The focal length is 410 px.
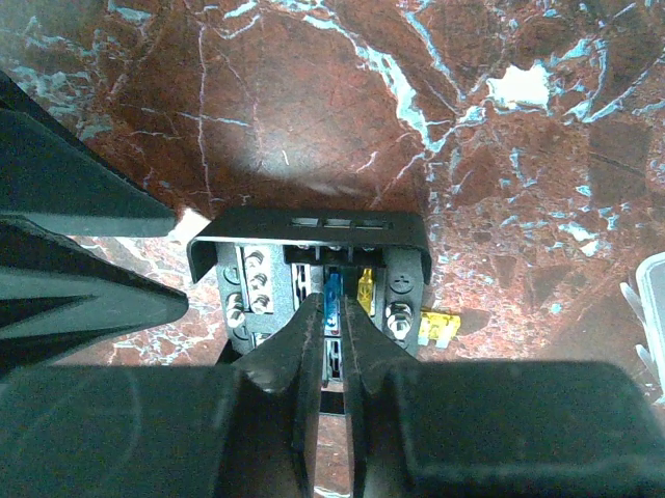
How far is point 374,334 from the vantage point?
101mm

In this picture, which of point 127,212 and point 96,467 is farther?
point 127,212

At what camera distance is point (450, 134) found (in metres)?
0.149

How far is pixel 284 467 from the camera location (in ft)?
0.202

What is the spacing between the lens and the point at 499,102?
142mm

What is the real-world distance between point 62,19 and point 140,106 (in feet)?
0.126

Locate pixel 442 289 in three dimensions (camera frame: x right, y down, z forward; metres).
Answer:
(0.047, 0.016, 0.178)

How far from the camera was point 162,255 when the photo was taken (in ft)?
0.624

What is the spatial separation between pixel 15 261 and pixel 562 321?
19.6 cm

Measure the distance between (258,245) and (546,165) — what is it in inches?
4.32

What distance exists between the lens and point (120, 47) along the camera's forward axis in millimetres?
150

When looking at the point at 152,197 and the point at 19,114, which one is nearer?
the point at 19,114

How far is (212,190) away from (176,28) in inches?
2.39

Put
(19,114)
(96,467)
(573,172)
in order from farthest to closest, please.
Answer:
(573,172) → (19,114) → (96,467)

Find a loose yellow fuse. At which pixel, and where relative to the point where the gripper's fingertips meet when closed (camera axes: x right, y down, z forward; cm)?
[439, 328], offset (5.3, 1.7, 3.7)

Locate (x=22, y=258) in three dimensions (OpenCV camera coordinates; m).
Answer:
(-0.078, 0.002, 0.100)

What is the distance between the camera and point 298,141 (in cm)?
15.7

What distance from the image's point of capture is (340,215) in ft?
0.520

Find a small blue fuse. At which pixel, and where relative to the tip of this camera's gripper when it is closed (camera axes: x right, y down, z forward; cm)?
(333,285), offset (0.5, -0.5, 0.5)
